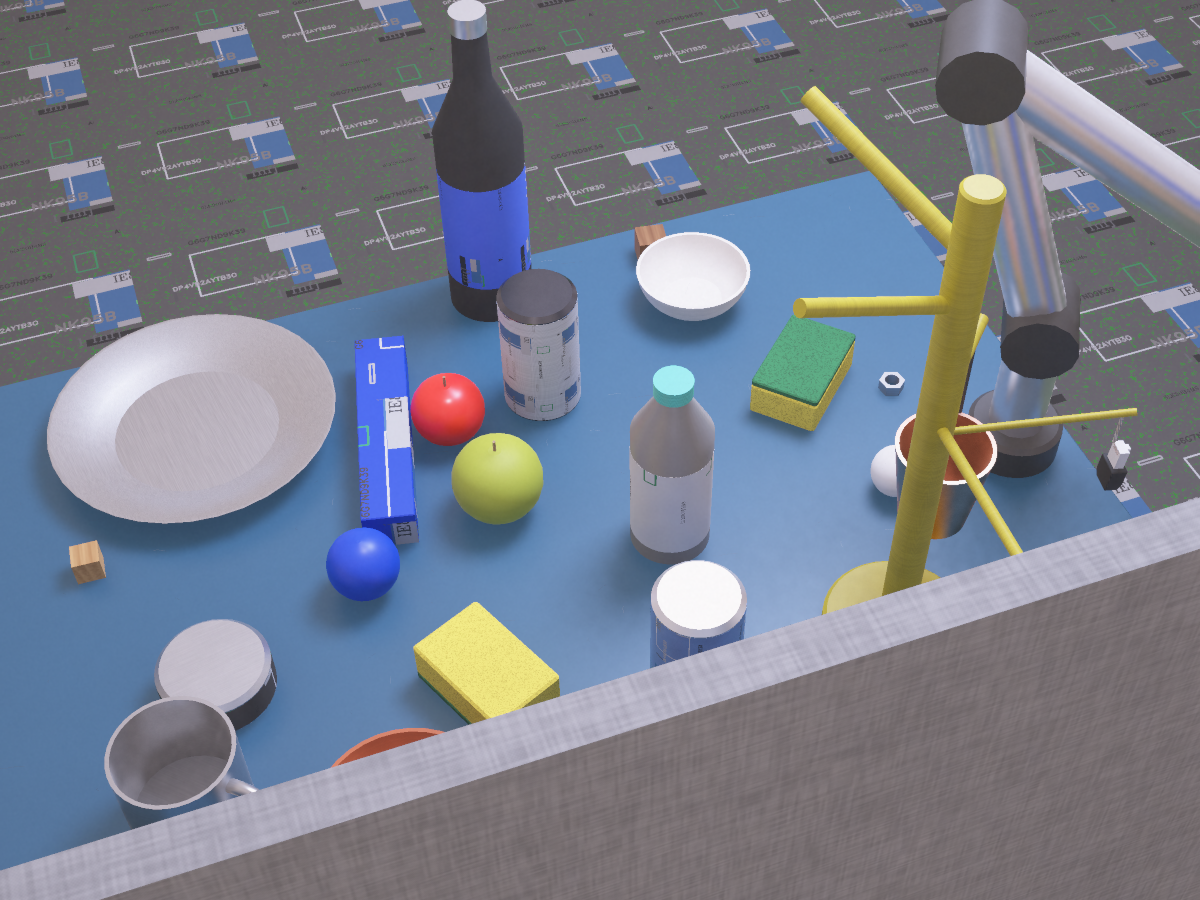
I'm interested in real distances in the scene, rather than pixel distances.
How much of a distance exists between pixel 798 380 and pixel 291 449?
1.407ft

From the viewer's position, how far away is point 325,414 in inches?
53.74

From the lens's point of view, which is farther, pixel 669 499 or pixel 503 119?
pixel 503 119

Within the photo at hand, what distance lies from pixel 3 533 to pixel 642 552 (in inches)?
20.41

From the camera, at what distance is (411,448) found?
4.381ft

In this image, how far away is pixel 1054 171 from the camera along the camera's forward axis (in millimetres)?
2904

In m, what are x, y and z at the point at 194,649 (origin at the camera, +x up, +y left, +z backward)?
(-0.147, 0.298, -1.191)

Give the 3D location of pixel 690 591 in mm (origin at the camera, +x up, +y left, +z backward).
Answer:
(-97, -62, -1111)

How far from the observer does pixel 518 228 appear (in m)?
1.406

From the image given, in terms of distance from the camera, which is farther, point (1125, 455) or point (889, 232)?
point (889, 232)

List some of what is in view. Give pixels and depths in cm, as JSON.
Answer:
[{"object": "cube", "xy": [87, 562], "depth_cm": 126.4}, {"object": "ball", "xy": [363, 564], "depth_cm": 122.2}]

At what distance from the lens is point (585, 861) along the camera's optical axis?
1.880ft

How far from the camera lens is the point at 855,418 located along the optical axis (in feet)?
4.536

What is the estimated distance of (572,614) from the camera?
125.0 cm

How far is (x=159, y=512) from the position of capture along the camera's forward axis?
1301mm

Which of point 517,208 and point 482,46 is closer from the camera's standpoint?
point 482,46

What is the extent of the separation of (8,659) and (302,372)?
0.345m

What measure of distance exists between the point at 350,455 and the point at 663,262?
34.7 cm
